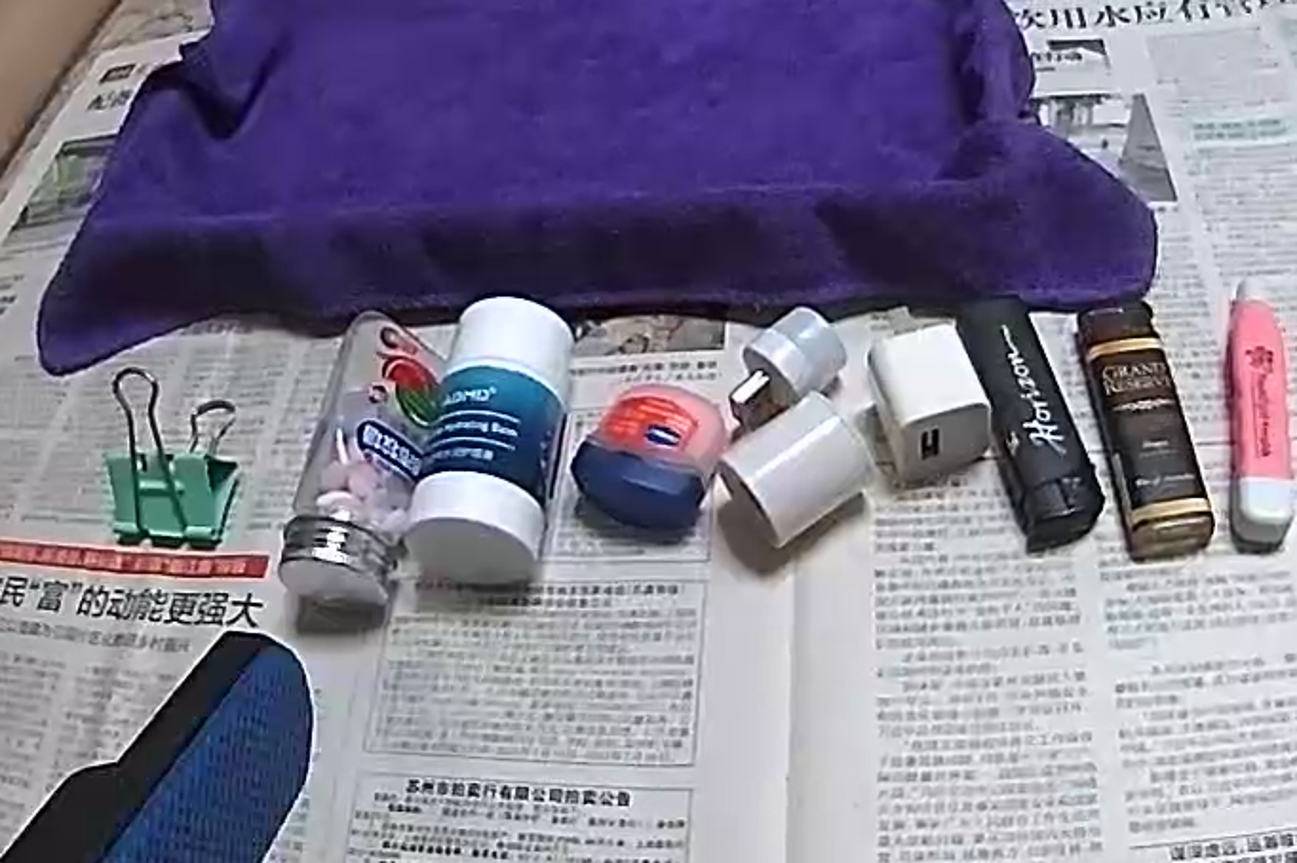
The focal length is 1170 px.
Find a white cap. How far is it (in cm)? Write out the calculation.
Position in the image: (801, 468)
Endpoints: (744, 505), (854, 430)
Span in the image = sqrt((854 - 744)**2 + (505 - 430)**2) = 133 px
True span ~ 3.3 cm
Depth = focal length * true span / span in the image = 1170 * 3.3 / 133 = 29.0 cm
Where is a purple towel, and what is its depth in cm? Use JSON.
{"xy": [653, 90], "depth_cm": 43.0}
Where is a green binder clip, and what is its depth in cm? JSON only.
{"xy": [168, 502], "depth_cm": 32.4}
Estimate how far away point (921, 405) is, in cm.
29.6
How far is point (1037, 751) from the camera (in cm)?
25.6
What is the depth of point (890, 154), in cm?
39.0
